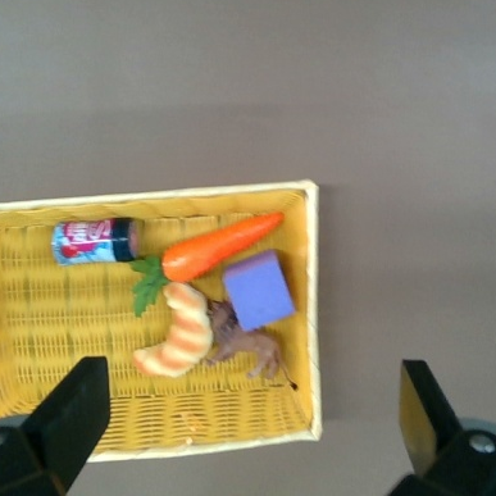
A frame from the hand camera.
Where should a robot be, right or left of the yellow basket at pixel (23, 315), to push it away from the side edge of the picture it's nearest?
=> Left.
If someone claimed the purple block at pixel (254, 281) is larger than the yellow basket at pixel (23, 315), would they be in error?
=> Yes.
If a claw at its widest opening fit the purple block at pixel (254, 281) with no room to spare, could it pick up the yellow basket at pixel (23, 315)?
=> No.
